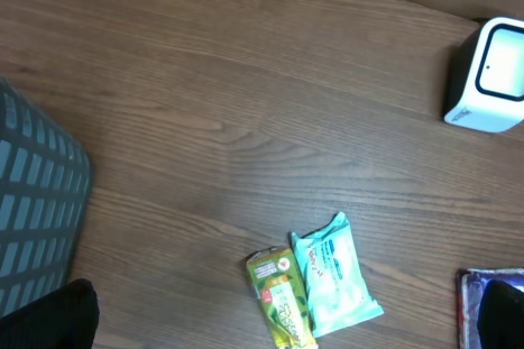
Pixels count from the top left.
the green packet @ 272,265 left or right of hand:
Left
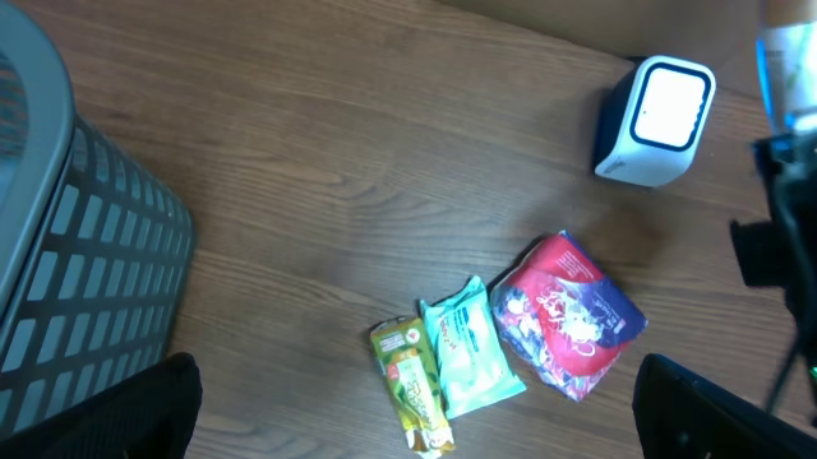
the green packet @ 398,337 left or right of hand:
Left
